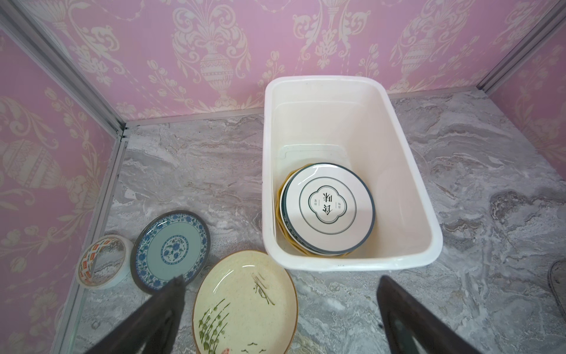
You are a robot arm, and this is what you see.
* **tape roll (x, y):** x=102, y=260
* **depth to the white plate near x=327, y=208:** 40.4 cm
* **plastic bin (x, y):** x=337, y=122
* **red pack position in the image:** red pack not visible
